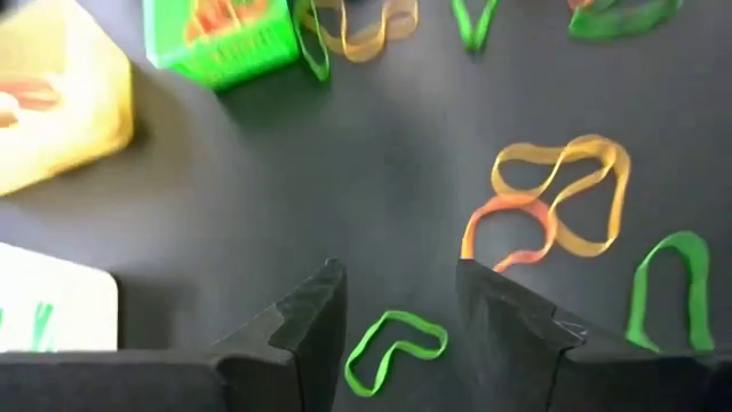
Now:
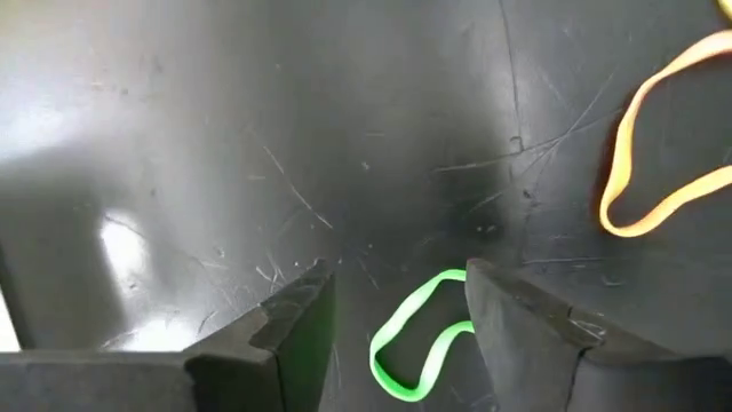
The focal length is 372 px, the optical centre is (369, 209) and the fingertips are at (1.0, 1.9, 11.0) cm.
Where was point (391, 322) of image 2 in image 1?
[359, 345]
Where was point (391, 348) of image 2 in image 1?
[357, 361]
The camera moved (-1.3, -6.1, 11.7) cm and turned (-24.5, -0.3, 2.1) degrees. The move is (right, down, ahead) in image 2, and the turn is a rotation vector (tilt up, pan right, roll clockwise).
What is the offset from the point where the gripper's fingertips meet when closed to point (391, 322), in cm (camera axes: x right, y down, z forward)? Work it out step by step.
Match in image 1: (359, 345)
Lens distortion: small
With the camera's turn undone = (359, 345) rotated by (24.5, 0.3, -2.1) degrees = (363, 181)
Parallax in y = 181 - 322 = -141 px
Pixels from centre = 181 - 209 = -28 px
Depth = (focal length * move down - pixels from centre * move ahead) / parallax = (372 * (-6.1) - (-28) * 11.7) / (-141) = (-2269.2 - (-327.6)) / (-141) = -1941.6 / (-141) = 13.8 cm
Right of the camera = (x - centre x) * depth / focal length = (391 - 369) * 13.8 / 372 = 0.8 cm
Down from the camera = (y - centre y) * depth / focal length = (322 - 209) * 13.8 / 372 = 4.2 cm
Offset = (right, down, depth) - fingertips = (0.8, 4.2, 13.8) - (1.0, 1.9, 11.0) = (-0.2, 2.3, 2.8) cm
Between the fingers? no
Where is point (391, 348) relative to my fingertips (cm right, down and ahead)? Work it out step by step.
Match in image 1: (357, 361)
Lens distortion: small
With the camera's turn undone = (357, 361) rotated by (24.5, 0.3, -2.1) degrees = (362, 195)
Parallax in y = 195 - 348 = -153 px
Pixels from centre = 195 - 209 = -14 px
Depth = (focal length * move down - pixels from centre * move ahead) / parallax = (372 * (-6.1) - (-14) * 11.7) / (-153) = (-2269.2 - (-163.8)) / (-153) = -2105.4 / (-153) = 13.8 cm
Right of the camera = (x - centre x) * depth / focal length = (391 - 369) * 13.8 / 372 = 0.8 cm
Down from the camera = (y - centre y) * depth / focal length = (348 - 209) * 13.8 / 372 = 5.2 cm
Offset = (right, down, depth) - fingertips = (0.8, 5.2, 13.8) - (1.0, 1.9, 11.0) = (-0.2, 3.3, 2.8) cm
Between the fingers? no
